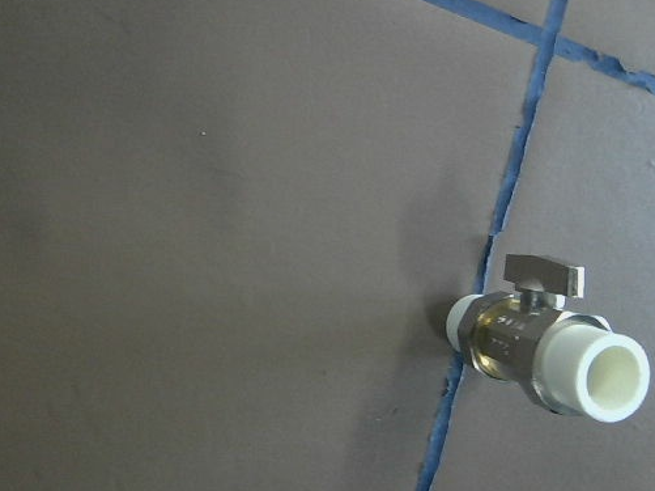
Operator: In the actual world, the spot at pixel (357, 55) is how far from the spot at pixel (357, 389), in millimeters?
Robot: 163
Operator: Check the photo: how much farther is the spot at pixel (432, 200) than the spot at pixel (69, 54), in millimeters?
Robot: 48
Operator: how far between the spot at pixel (55, 199) and the spot at pixel (357, 304)
Measure in millimeters.
Robot: 147
Operator: How far does the camera sit from the spot at pixel (55, 199), in millimeters?
Robot: 262
Operator: What's the camera's distance to the spot at pixel (357, 389), in millimeters?
Robot: 304
Operator: From the camera, how far is the spot at pixel (149, 454), in millimeters?
Robot: 280
